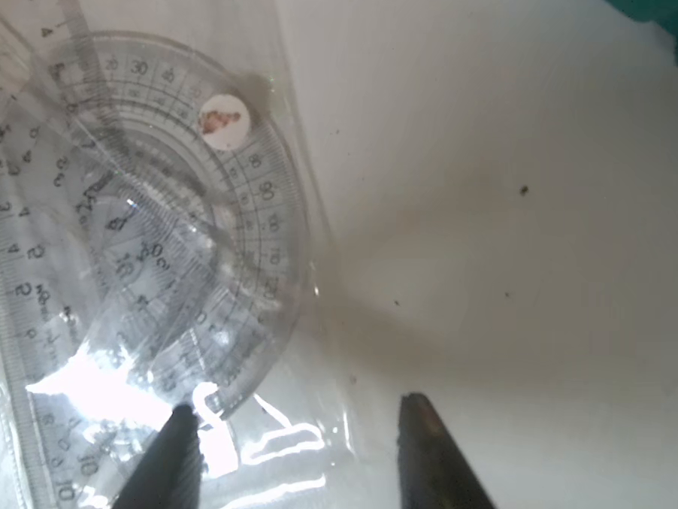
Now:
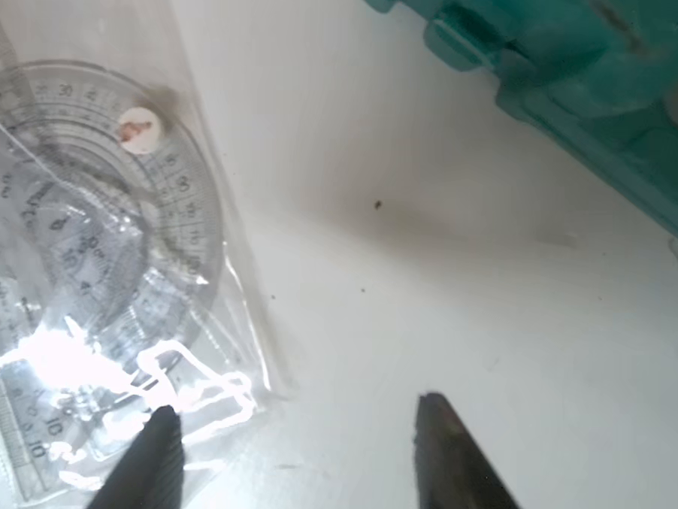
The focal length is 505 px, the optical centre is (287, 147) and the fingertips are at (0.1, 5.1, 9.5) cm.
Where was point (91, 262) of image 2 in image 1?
[151, 273]
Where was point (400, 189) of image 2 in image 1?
[541, 181]
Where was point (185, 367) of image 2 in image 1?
[248, 411]
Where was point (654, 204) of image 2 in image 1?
out of view
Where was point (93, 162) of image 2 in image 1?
[163, 155]
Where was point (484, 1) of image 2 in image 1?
out of view
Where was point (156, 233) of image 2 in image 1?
[231, 246]
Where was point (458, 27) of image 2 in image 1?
out of view
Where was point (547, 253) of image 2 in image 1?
out of view
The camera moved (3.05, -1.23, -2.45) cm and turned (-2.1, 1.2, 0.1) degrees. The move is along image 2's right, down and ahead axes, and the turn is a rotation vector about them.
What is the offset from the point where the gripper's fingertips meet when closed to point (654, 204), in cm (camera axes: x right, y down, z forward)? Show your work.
Match in image 1: out of view, so can't triangulate
Estimated depth ≈ 11.7 cm
Right of the camera = (x - centre x) × depth / focal length = (654 - 287) × 11.7 / 505 = 8.5 cm
Down from the camera = (y - centre y) × depth / focal length = (204 - 147) × 11.7 / 505 = 1.3 cm
From the fingertips = (right, down, depth) - fingertips = (8.5, 1.3, 11.7) - (0.1, 5.1, 9.5) = (8.4, -3.8, 2.2) cm
Would the fingertips close on that exact spot? no
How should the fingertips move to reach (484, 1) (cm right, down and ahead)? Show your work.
Match in image 1: out of view, so can't triangulate
Estimated depth ≈ 10.7 cm
Right of the camera ≈ 4.2 cm
Down from the camera ≈ -2.9 cm
From the fingertips = (right, down, depth) - fingertips = (4.2, -2.9, 10.7) - (0.1, 5.1, 9.5) = (4.1, -8.0, 1.2) cm
Would the fingertips close on that exact spot? no
